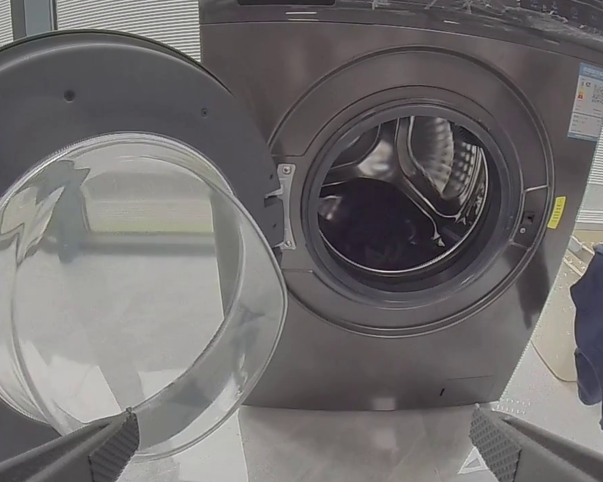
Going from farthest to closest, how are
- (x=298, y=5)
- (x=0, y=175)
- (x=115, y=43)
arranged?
(x=298, y=5)
(x=115, y=43)
(x=0, y=175)

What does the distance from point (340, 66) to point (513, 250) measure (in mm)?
394

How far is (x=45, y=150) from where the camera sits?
21.2 centimetres

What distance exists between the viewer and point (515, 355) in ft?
2.081

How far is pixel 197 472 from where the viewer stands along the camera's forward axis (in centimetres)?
57.7

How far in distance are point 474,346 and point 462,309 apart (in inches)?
4.13

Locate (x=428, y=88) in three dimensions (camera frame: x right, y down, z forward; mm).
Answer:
(165, -199, 423)

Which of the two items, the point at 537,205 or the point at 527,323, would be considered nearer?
the point at 537,205

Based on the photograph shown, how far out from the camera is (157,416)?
1.088ft

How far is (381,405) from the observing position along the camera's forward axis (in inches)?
27.51

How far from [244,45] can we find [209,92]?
0.131 m

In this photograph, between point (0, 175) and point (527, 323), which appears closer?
point (0, 175)

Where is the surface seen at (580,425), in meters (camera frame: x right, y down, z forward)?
(0.646, 0.428, 0.629)

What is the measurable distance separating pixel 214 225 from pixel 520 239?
0.474 metres

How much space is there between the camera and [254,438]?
653mm

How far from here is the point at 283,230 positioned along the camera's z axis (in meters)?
0.473

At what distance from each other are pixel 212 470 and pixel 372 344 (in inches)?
15.20

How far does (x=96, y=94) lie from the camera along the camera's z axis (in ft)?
0.753

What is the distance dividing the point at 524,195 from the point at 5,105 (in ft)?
2.020

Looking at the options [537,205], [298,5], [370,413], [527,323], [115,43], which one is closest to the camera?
[115,43]

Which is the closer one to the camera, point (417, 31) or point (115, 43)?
point (115, 43)

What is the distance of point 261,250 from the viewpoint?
346 mm

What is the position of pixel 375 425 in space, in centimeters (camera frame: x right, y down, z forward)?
(15.7, 38.9, 68.7)
